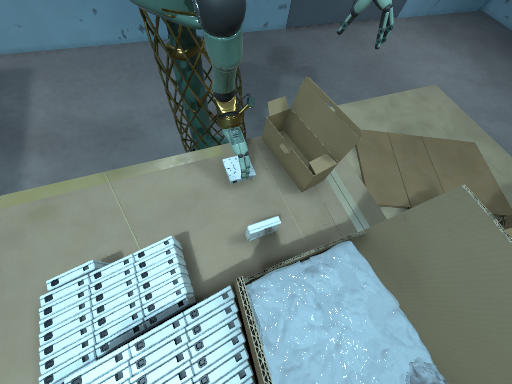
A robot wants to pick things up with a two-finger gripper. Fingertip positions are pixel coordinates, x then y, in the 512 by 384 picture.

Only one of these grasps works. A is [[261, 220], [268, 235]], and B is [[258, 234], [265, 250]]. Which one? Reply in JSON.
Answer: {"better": "A", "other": "finger_hits_object"}

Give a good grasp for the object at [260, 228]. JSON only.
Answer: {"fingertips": [[257, 219], [269, 237]]}

